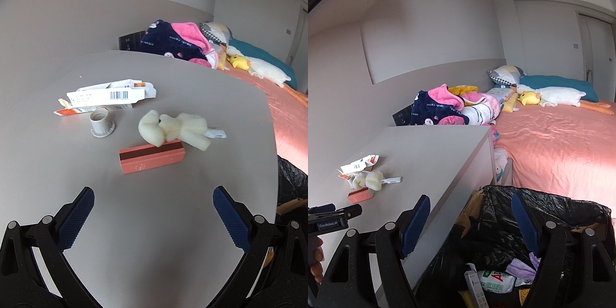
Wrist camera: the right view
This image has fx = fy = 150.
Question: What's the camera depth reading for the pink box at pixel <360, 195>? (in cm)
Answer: around 23.7cm

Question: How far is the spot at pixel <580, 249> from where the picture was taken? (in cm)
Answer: around 4.6cm

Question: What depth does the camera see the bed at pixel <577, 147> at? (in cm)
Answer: around 63.3cm

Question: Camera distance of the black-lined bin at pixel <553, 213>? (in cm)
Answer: around 25.3cm

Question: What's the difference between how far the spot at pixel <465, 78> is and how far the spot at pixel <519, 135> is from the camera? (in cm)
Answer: around 34.8cm

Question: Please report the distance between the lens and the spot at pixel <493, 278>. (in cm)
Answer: around 27.0cm

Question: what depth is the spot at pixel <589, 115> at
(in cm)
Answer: around 87.6cm

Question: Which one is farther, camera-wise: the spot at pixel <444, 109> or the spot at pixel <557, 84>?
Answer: the spot at pixel <557, 84>

